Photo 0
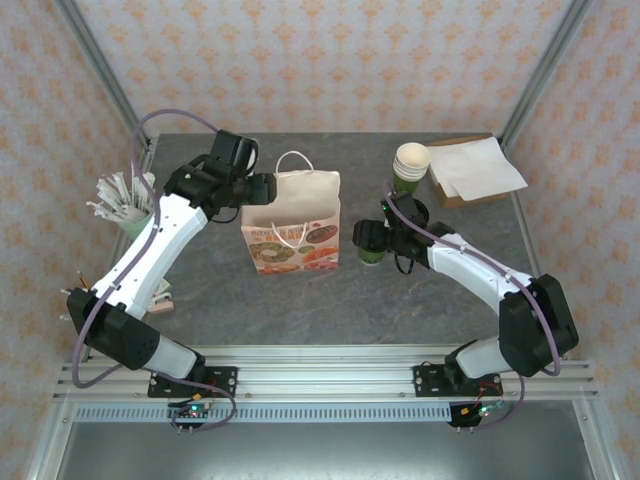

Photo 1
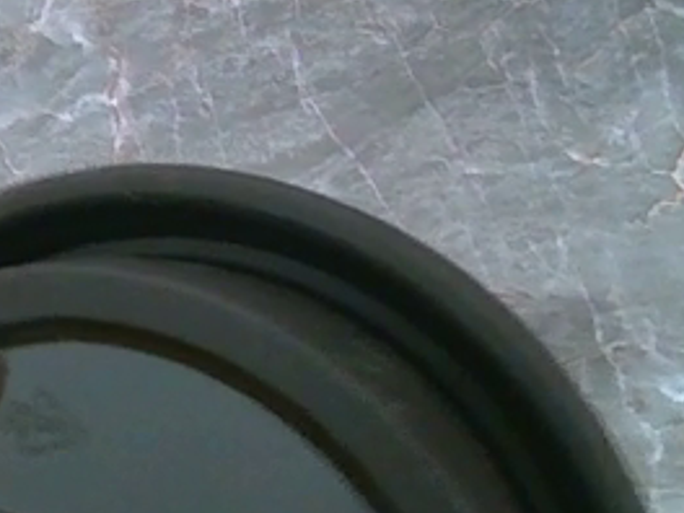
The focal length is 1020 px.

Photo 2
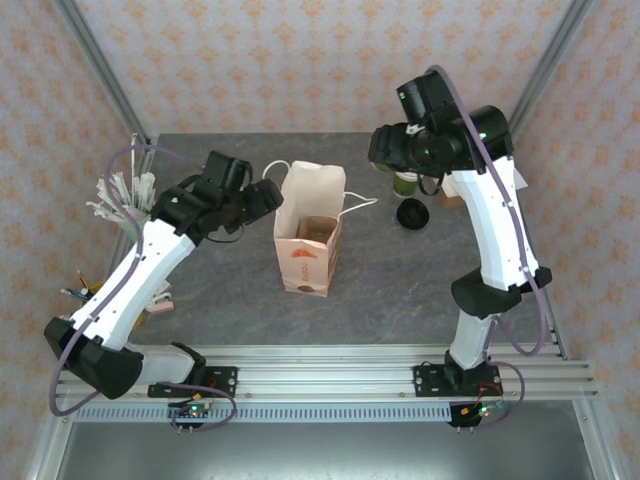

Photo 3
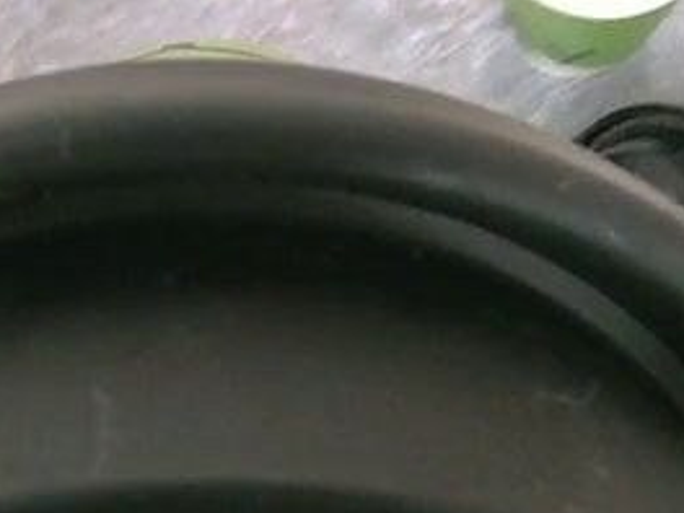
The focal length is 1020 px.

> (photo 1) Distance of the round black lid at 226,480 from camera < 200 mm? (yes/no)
Yes.
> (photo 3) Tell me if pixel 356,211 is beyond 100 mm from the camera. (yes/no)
No.
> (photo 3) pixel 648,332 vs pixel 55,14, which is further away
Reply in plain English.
Looks like pixel 55,14.
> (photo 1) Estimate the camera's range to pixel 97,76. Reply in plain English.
The camera is 207 mm from pixel 97,76.
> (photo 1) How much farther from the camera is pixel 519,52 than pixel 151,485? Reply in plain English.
Roughly 113 mm.
